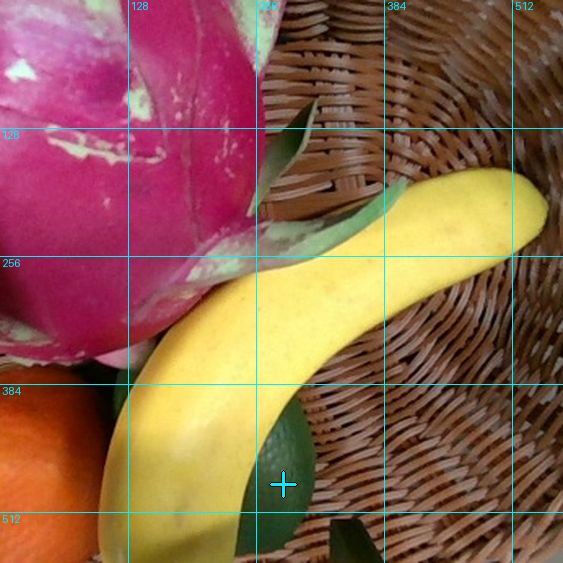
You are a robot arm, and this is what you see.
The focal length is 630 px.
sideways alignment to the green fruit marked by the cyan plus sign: Right: 4 cm.
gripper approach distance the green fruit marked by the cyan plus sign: 3 cm.
